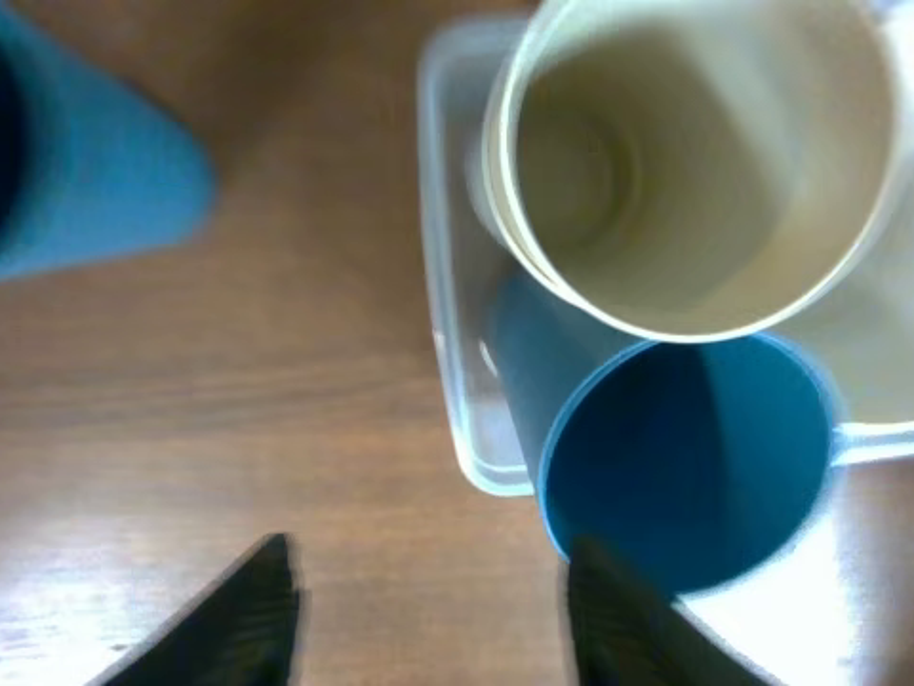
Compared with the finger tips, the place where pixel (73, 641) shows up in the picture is lower.
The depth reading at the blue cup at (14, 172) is 278 millimeters.
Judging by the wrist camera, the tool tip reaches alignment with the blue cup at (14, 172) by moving up.
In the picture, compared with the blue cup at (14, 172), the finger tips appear lower.
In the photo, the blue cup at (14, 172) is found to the left of the gripper.
